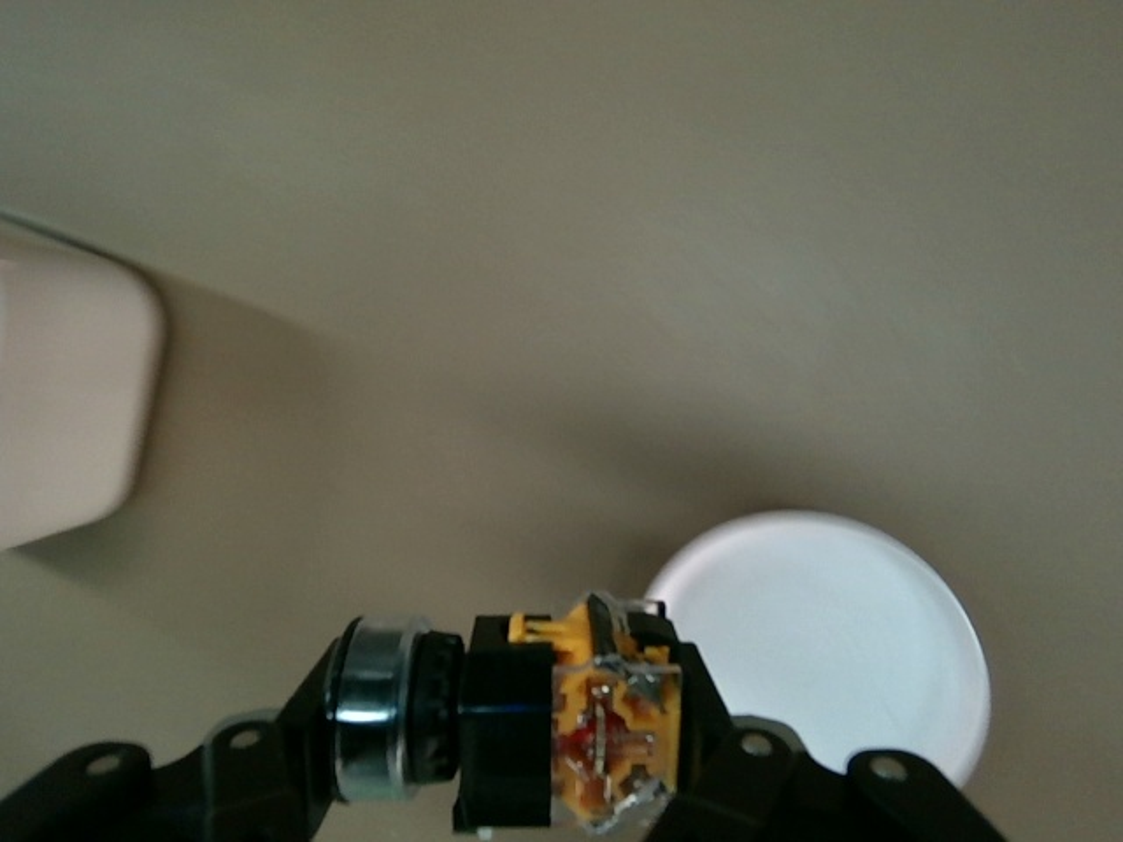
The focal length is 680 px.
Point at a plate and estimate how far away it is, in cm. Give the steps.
Pixel: (825, 641)
Edges: (682, 551), (989, 725)
Apparent size = √((989 − 682)² + (725 − 551)²) = 353 px
Actual size ≈ 17.8 cm
Distance from the camera = focal length × actual size ÷ apparent size = 680 × 17.8 ÷ 353 = 34.3 cm
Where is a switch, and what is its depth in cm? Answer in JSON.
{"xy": [543, 728], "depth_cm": 11.7}
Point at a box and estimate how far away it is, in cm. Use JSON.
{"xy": [62, 404], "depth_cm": 41.9}
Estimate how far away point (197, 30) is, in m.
0.46
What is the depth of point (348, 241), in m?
0.44
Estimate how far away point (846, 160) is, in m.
0.36
